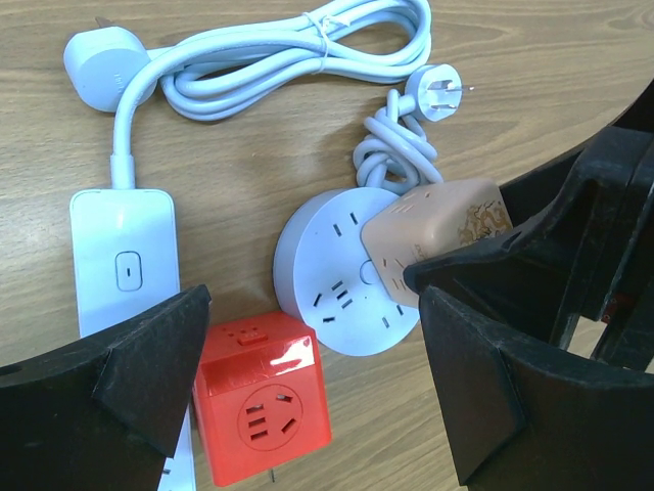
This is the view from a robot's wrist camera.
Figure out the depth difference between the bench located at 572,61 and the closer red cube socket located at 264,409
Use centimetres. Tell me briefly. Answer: My estimate is 17.6 centimeters.
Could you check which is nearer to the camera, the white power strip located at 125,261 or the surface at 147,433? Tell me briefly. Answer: It looks like the surface at 147,433 is nearer.
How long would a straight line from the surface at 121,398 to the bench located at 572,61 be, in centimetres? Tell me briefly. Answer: Around 43.0 centimeters, point to point.
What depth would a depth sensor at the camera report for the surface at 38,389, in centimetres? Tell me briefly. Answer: Maybe 6.5 centimeters.
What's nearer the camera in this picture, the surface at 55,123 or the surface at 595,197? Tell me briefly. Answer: Should be the surface at 595,197.
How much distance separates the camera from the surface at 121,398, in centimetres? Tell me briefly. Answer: Somewhere near 8.9 centimeters.
